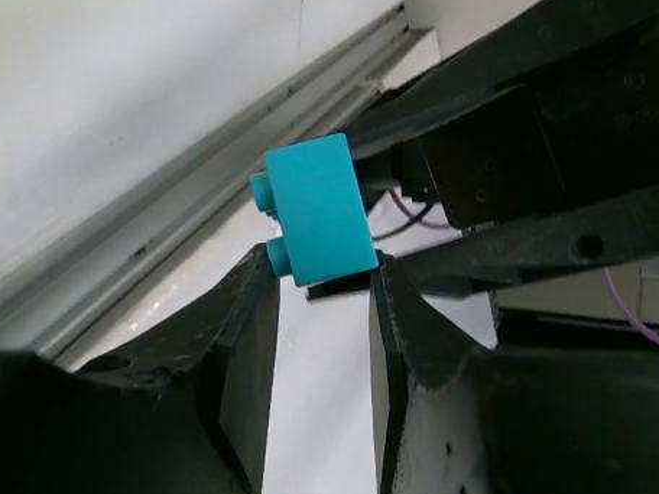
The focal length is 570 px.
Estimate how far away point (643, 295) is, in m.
3.451
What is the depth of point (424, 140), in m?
0.217
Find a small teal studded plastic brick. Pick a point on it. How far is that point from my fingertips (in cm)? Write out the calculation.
Where the fingertips would meet: at (323, 260), depth ≈ 14.9 cm
Small teal studded plastic brick: at (307, 188), depth ≈ 12.8 cm
Forward = object depth - fingertip depth = 12.8 - 14.9 = -2.1 cm
Right of the fingertips ≈ -0.3 cm
Down from the fingertips ≈ -1.9 cm
Distance = √(forward² + right² + down²) = √((-2.1)² + (-0.3)² + (-1.9)²) = 2.8 cm
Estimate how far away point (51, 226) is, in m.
0.330
